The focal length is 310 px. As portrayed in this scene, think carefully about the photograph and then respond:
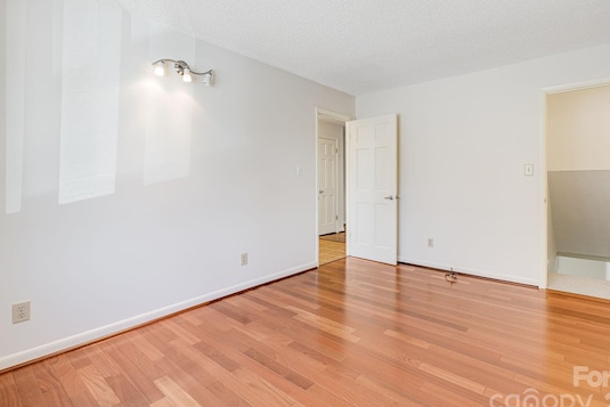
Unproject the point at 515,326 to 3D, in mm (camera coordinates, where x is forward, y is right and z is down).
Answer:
(2262, 1600, 926)

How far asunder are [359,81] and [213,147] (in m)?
2.04

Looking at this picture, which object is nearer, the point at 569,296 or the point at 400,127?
the point at 569,296

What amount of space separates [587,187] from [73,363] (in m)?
5.40

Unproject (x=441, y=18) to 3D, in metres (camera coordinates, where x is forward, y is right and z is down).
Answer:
(2.21, 1.04, -1.40)

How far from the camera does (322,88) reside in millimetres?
3903

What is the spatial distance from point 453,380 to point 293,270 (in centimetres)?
222

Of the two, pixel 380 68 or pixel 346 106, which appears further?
pixel 346 106

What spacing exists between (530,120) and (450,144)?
82 cm

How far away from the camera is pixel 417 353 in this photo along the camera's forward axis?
6.46 ft

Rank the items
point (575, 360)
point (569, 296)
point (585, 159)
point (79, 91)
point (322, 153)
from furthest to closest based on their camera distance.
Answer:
point (322, 153) → point (585, 159) → point (569, 296) → point (79, 91) → point (575, 360)

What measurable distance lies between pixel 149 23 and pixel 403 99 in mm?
2918

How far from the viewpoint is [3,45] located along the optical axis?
1894 millimetres

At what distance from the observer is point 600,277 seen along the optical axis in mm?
4608

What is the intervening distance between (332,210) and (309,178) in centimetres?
279

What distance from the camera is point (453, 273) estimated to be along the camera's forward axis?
3.55m

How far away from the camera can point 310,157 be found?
150 inches

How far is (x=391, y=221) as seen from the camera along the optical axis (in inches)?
156

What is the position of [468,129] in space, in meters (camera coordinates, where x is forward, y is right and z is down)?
(3.39, 1.89, -0.86)

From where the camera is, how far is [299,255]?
376 centimetres

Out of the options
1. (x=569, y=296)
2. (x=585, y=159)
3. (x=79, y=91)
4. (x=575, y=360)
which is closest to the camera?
(x=575, y=360)

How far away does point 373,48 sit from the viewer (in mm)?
2788

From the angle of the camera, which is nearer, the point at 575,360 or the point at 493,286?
the point at 575,360
